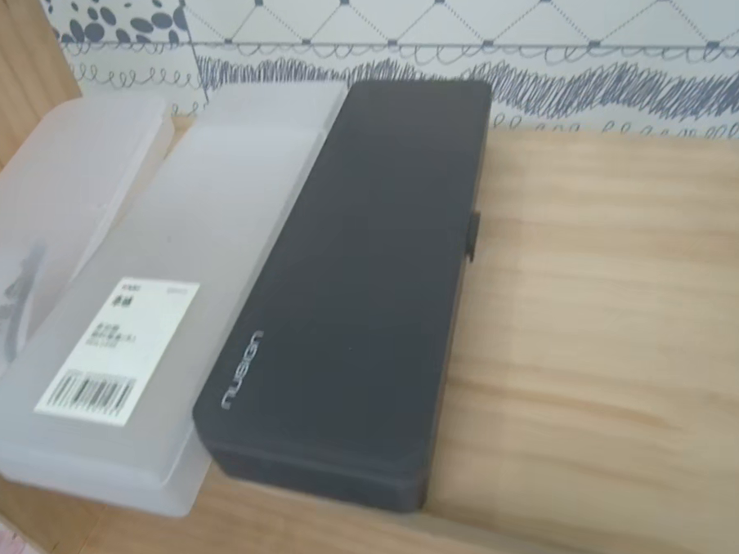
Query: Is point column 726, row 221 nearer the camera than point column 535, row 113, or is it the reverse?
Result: point column 726, row 221
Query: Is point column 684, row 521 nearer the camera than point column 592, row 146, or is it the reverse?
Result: point column 684, row 521
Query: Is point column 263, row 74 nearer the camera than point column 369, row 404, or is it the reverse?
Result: point column 369, row 404
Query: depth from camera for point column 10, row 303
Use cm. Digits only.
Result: 19.9
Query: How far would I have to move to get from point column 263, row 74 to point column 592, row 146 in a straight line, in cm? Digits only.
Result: 29.3
